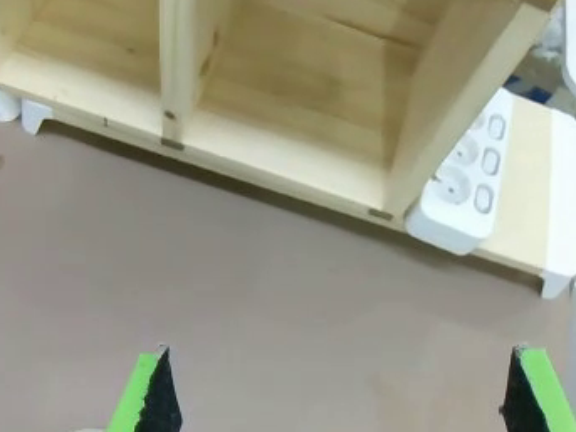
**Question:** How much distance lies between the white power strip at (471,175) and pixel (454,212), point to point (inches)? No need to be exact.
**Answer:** 2 inches

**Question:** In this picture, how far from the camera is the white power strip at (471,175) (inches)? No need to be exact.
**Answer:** 20 inches

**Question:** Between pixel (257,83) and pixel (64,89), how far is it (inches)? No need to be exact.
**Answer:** 7 inches

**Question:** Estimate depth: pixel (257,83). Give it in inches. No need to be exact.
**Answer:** 21 inches

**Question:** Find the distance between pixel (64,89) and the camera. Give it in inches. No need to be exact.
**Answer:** 20 inches

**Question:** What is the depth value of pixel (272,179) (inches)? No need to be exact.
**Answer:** 20 inches

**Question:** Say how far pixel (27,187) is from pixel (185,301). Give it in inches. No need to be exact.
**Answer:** 7 inches

